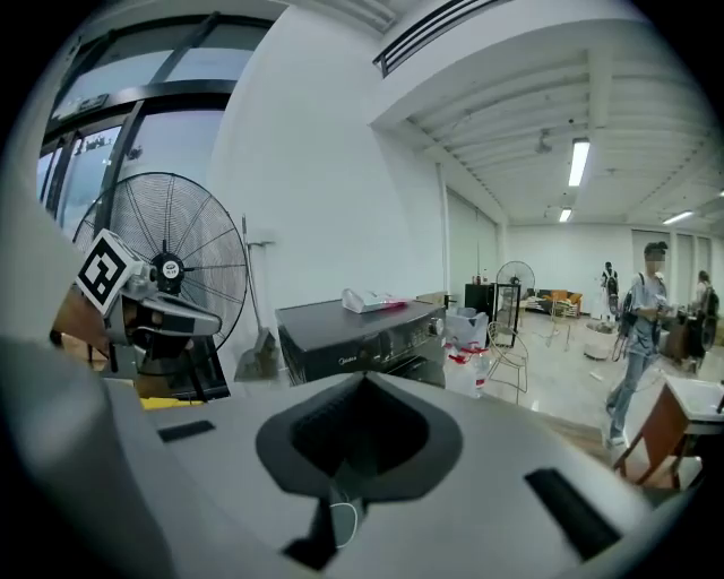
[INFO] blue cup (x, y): blue cup not visible
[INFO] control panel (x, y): <391, 344>
